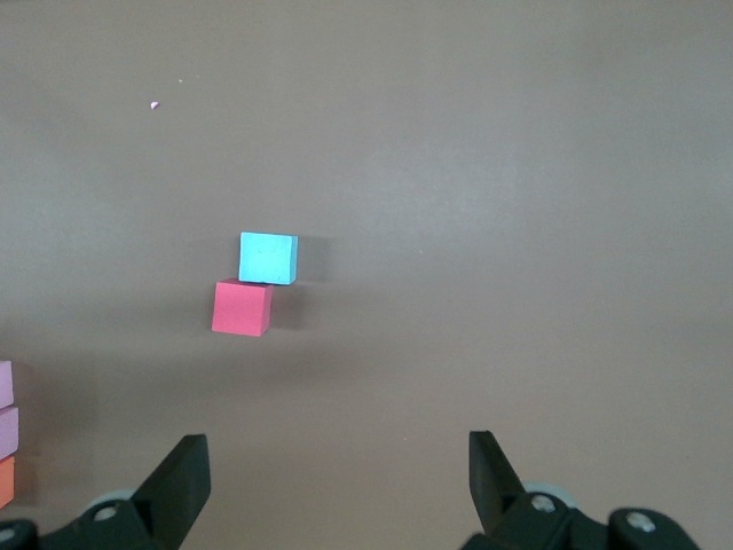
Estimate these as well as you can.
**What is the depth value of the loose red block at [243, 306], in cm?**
53.2

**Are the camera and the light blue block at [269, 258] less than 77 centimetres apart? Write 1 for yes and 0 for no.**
1

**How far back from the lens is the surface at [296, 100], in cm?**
56.9

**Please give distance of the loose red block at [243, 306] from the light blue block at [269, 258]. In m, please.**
0.066

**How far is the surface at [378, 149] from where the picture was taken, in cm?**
57.5

